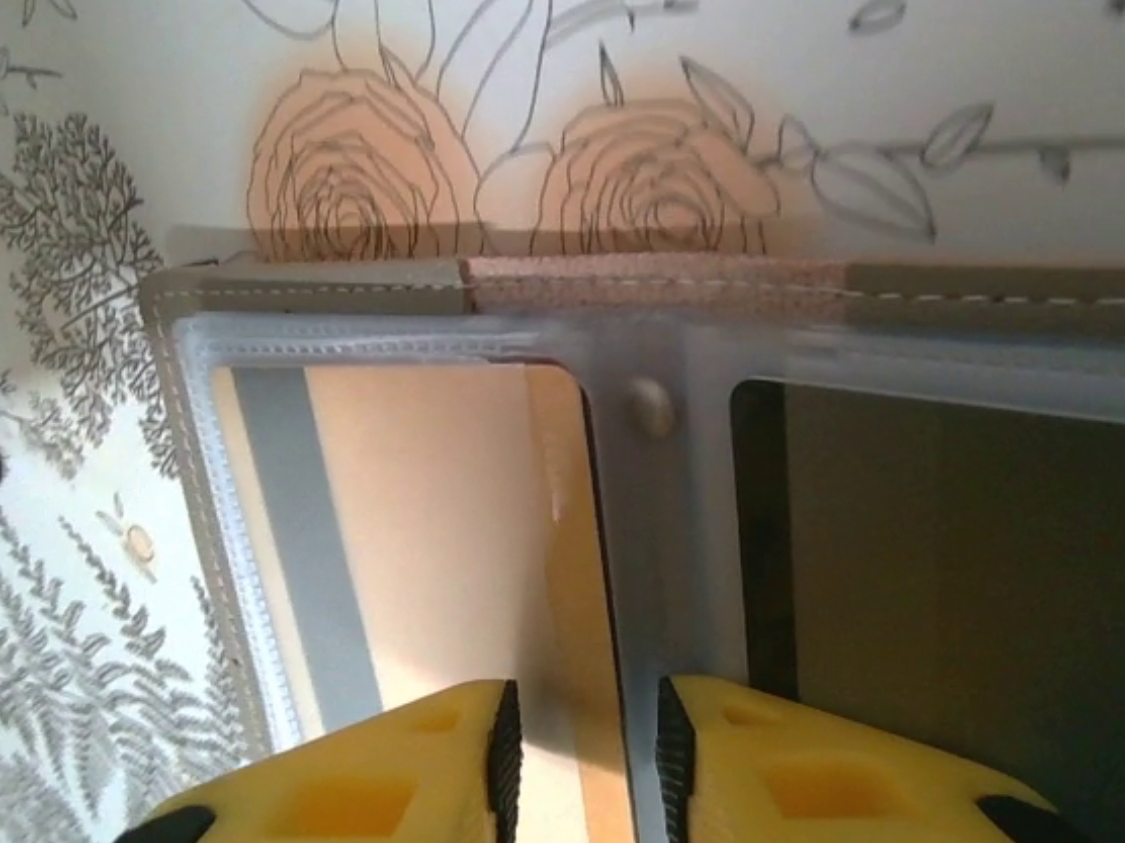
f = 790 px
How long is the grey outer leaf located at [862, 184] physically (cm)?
1.1 cm.
